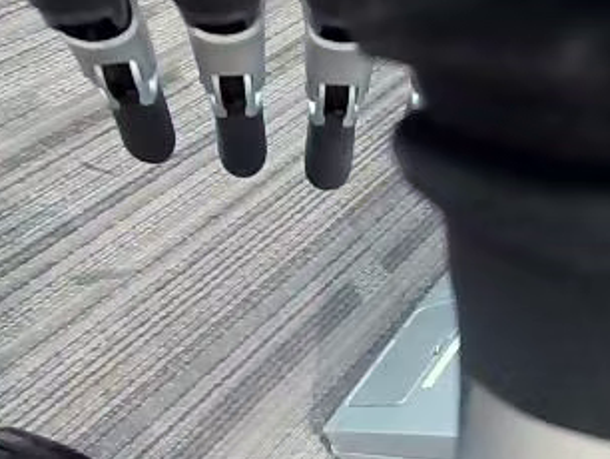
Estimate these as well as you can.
How far from the camera would you say the spot at x=52, y=394 is? A rough figure will do. Reply in plain English.
Answer: It's 49cm away.
Compute the depth of the spot at x=44, y=430 in camera coordinates. A rough figure will do. Reply in plain English.
Answer: Roughly 48cm.
Tell me how far into the scene the spot at x=84, y=46 sits, measured from the camera. A rough figure will do. Reply in plain English.
Answer: I'd say 12cm.
